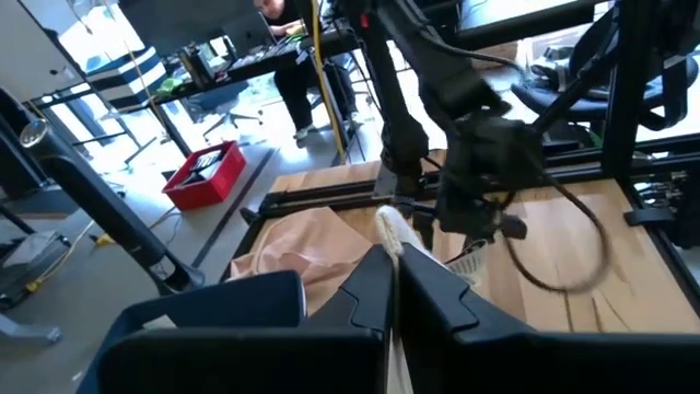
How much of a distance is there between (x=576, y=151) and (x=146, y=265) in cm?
193.3

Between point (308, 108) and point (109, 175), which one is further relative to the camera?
point (109, 175)

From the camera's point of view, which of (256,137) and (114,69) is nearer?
(114,69)

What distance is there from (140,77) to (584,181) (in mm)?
2501

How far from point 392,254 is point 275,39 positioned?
2.47 m

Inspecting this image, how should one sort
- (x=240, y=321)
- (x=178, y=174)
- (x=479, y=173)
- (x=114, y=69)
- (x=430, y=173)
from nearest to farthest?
(x=479, y=173) < (x=240, y=321) < (x=430, y=173) < (x=114, y=69) < (x=178, y=174)

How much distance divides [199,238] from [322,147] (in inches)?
46.92

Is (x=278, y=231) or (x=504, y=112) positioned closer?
(x=504, y=112)

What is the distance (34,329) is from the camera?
6.645ft

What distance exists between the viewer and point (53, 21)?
111.85 inches

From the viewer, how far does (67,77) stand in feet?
10.41

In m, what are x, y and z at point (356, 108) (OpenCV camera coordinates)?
(0.028, -0.775, 2.987)

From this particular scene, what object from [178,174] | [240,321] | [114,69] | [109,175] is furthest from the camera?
[109,175]

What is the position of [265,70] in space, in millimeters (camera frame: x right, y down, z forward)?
(-516, -768, 2082)

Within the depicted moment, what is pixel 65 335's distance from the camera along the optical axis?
2.02 meters

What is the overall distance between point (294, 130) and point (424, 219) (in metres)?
3.05

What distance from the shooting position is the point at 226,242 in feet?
7.50

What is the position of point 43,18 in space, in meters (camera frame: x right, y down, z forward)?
(-2.492, -1.471, 2.824)

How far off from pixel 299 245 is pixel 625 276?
538mm

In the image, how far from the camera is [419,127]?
640 mm

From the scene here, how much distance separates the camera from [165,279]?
1.94m

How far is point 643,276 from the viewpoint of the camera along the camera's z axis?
1.572 ft

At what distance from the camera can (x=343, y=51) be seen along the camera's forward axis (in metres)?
1.06
